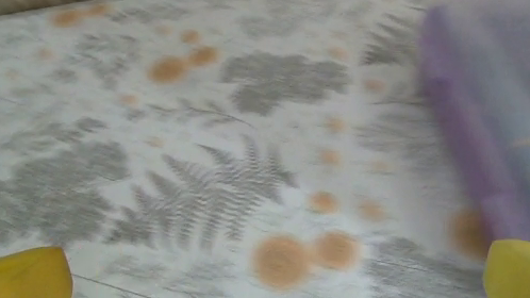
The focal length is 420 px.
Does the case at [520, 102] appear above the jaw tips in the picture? Yes.
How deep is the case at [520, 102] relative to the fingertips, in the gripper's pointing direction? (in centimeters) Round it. The case at [520, 102]: 17 cm.
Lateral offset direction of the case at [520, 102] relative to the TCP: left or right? I'd say right.
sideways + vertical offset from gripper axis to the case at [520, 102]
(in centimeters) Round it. Move 16 cm to the right and 4 cm down.
